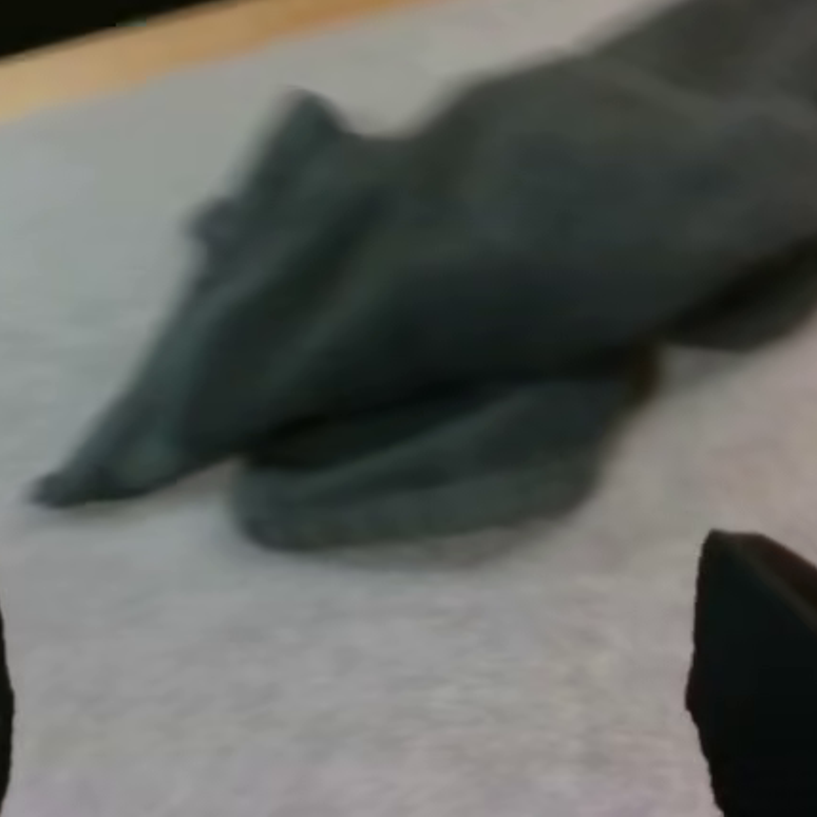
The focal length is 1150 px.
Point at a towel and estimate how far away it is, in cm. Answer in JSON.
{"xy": [515, 325], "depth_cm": 35.4}
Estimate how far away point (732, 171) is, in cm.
33.8
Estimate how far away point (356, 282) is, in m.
0.377
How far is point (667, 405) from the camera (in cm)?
37.0
